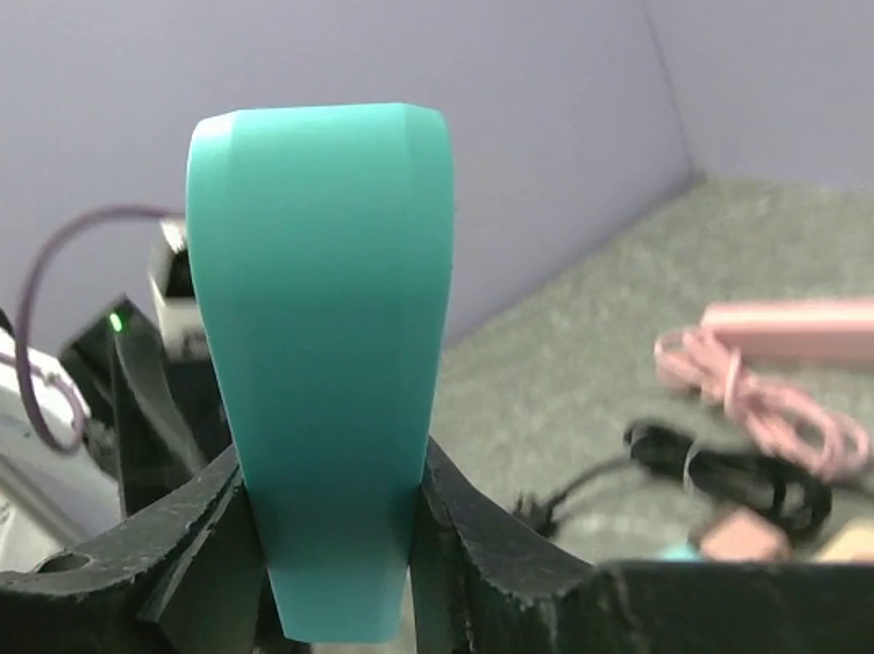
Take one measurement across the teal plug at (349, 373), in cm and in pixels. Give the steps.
Actual size ≈ 3.1 cm
Edge pixels: (217, 373), (437, 373)
Size in the image = 437 − 217 = 220 px
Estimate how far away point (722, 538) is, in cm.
41.6
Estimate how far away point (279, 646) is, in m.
0.573
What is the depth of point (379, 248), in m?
0.078
